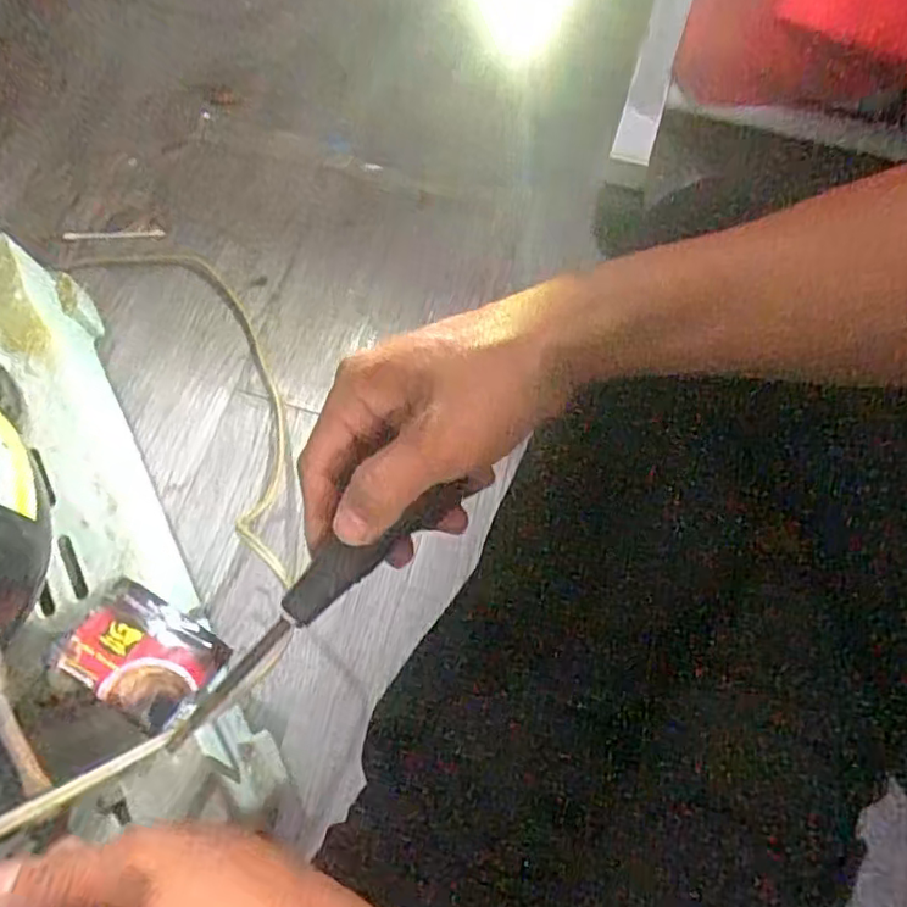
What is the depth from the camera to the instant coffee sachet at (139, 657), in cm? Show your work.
Edge pixels: (80, 605), (209, 685)
Real size across the line of sight ≈ 7.5 cm
Apparent size = sqrt((209 - 80)^2 + (685 - 605)^2) = 152 px
Focal length ≈ 780 px
Depth = focal length * real size / apparent size = 780 * 7.5 / 152 = 38.5 cm
